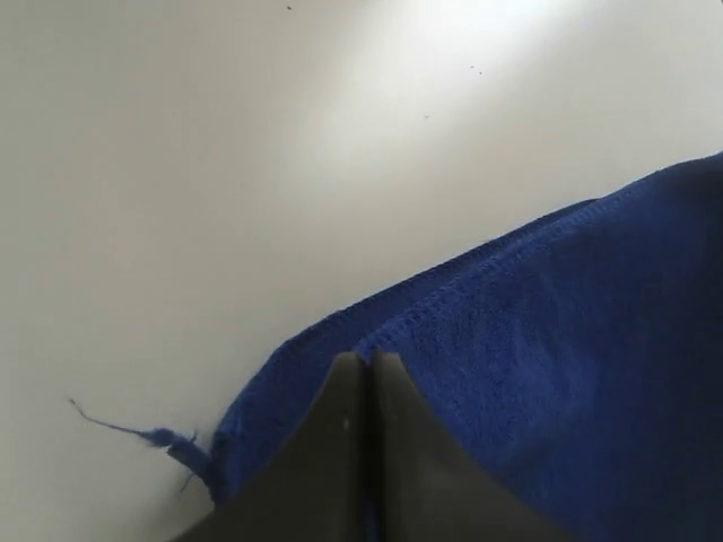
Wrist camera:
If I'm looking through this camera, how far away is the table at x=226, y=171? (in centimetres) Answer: 27.9 centimetres.
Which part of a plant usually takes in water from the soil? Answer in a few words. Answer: The roots
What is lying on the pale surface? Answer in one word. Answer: Cloth
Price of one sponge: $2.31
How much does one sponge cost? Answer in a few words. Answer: $2.31
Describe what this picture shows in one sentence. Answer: A dark gripper reaches in from the bottom over a blue cloth with a stitched edge and a frayed bit at one corner, lying on a plain off-white surface.
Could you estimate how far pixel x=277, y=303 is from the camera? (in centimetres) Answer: 26.1 centimetres.
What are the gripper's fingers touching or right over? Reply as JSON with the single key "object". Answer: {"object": "blue cloth"}
